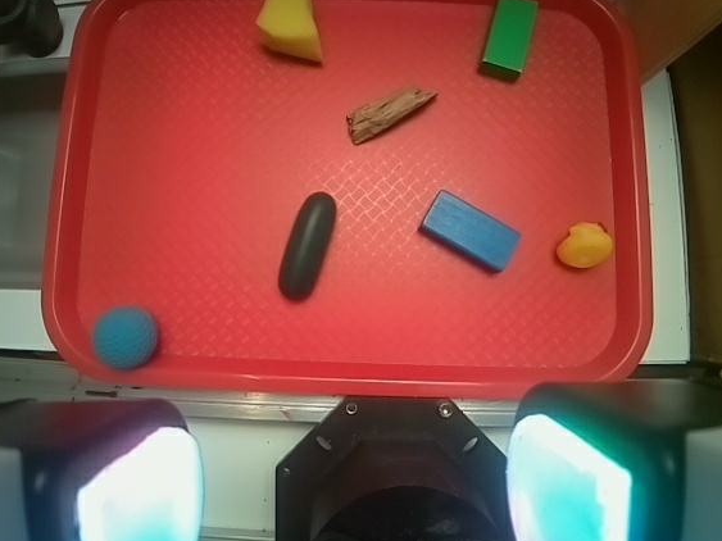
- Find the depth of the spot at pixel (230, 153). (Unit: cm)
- about 29.5 cm
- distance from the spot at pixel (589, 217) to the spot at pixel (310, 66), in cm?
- about 22.6 cm
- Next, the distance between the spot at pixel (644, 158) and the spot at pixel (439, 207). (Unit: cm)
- about 15.0 cm
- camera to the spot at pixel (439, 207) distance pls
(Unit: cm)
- about 28.1 cm
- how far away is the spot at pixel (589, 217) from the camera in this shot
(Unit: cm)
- about 29.8 cm
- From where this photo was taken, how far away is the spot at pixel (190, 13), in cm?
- about 30.4 cm
